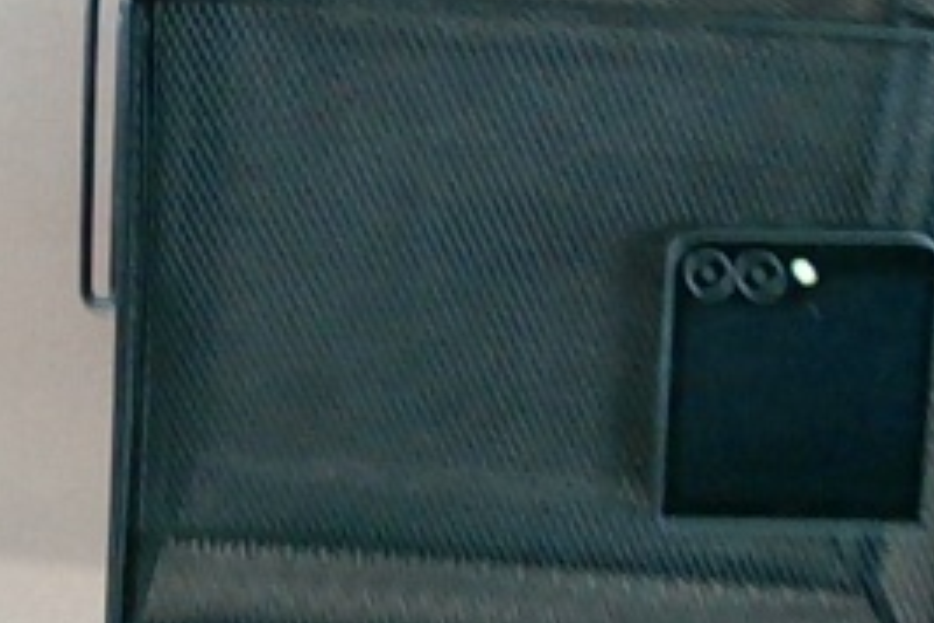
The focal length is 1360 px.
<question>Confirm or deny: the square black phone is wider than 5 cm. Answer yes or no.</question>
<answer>Yes</answer>
